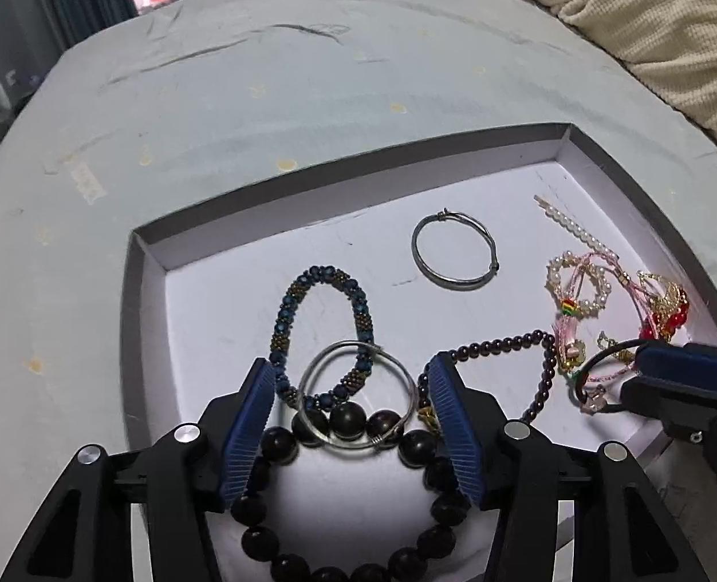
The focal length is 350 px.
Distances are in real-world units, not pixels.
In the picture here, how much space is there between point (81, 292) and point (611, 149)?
1.386ft

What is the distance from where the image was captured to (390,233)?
0.188 m

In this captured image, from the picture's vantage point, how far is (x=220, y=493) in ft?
0.209

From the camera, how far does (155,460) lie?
0.208 feet

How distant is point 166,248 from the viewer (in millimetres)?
165

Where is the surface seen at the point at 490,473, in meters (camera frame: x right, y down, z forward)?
(0.029, 0.041, 0.067)

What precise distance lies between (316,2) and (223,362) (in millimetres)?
599

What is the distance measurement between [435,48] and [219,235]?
0.327 meters

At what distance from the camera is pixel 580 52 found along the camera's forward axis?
1.218 ft

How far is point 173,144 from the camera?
0.789 feet

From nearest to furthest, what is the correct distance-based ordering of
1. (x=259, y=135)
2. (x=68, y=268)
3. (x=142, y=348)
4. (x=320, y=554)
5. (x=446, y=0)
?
(x=320, y=554)
(x=142, y=348)
(x=68, y=268)
(x=259, y=135)
(x=446, y=0)

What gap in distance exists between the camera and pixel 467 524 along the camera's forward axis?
11.3 centimetres

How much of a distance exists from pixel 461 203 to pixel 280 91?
0.645 ft

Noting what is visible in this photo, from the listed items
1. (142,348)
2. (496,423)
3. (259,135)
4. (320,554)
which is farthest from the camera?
(259,135)

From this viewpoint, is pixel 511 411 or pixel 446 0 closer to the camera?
pixel 511 411

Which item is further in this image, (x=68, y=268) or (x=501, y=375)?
(x=68, y=268)

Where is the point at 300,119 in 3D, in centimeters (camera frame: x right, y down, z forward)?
(-4.5, -13.1, 24.6)

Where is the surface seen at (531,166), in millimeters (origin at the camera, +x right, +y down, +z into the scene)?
(124, -88, 219)

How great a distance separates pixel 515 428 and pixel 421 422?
0.210 ft

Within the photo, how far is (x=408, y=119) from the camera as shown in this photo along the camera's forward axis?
0.244m

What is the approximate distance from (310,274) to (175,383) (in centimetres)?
8.4

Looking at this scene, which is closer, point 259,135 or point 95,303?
point 95,303

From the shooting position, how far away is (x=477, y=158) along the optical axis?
200 millimetres
